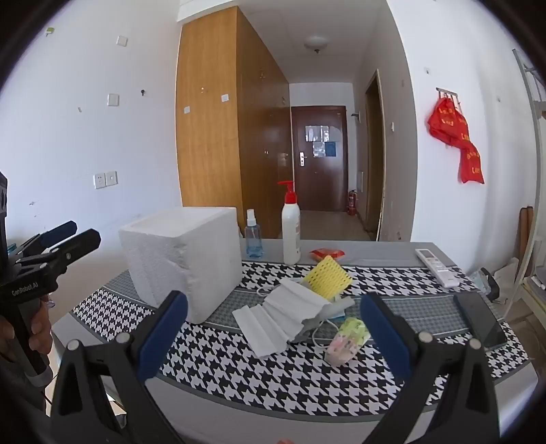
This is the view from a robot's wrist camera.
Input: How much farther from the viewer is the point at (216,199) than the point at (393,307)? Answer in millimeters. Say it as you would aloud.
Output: one thousand three hundred twenty-eight millimetres
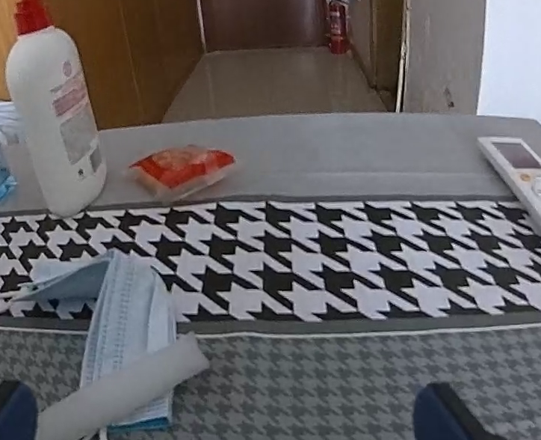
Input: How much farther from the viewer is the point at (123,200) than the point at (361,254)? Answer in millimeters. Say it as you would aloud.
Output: seventy millimetres
